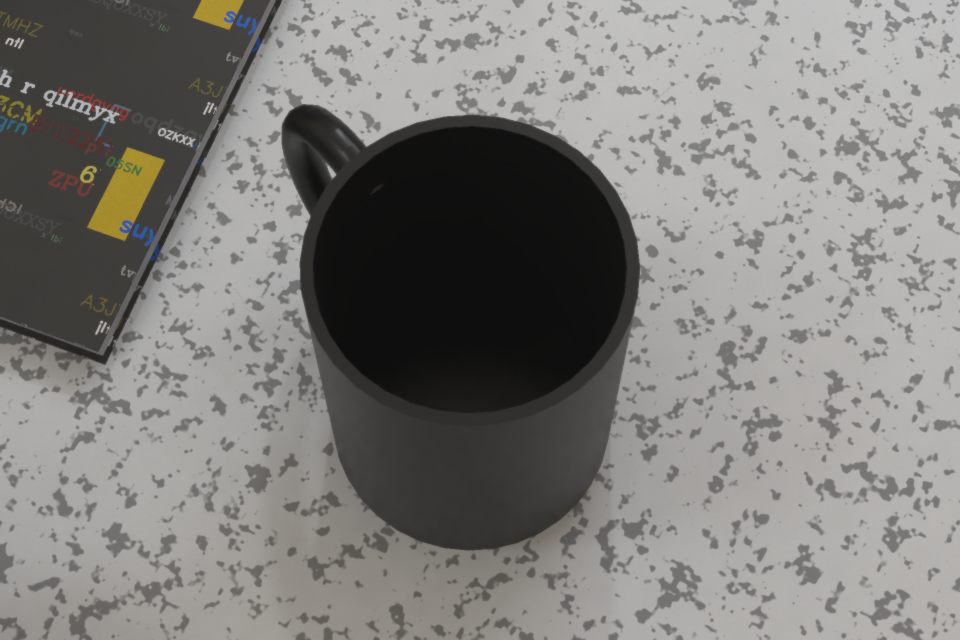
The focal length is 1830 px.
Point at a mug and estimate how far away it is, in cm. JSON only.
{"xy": [463, 318], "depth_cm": 51.4}
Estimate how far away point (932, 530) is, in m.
0.495
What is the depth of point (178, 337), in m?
0.516
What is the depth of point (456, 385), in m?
0.506
